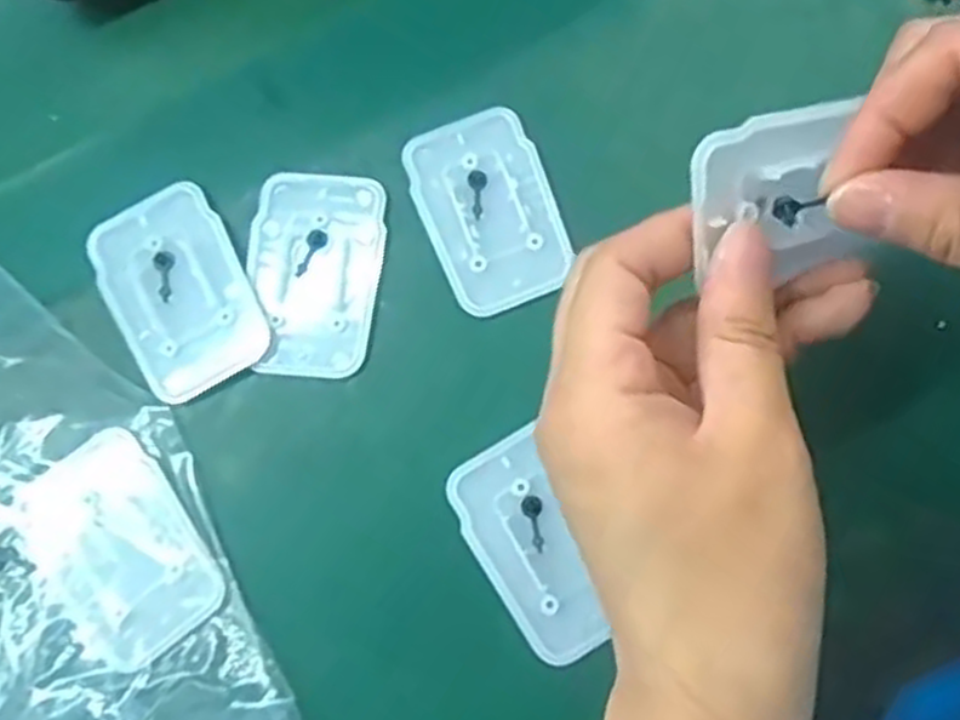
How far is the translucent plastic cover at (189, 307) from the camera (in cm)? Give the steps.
Endpoints: (135, 204), (227, 380)
Actual size ≈ 6.8 cm
Size in the image = √((227 - 135)² + (380 - 204)²) = 199 px
Focal length ≈ 930 px
Depth = focal length · actual size / size in the image = 930 · 6.8 / 199 = 31.8 cm
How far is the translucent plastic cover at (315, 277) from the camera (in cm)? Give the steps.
Endpoints: (315, 174), (316, 379)
Actual size ≈ 7.0 cm
Size in the image = √((316 - 315)² + (379 - 174)²) = 205 px
Depth = focal length · actual size / size in the image = 930 · 7.0 / 205 = 31.8 cm
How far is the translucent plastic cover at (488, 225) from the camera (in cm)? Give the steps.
Endpoints: (453, 121), (526, 303)
Actual size ≈ 6.8 cm
Size in the image = √((526 - 453)² + (303 - 121)²) = 196 px
Depth = focal length · actual size / size in the image = 930 · 6.8 / 196 = 32.3 cm
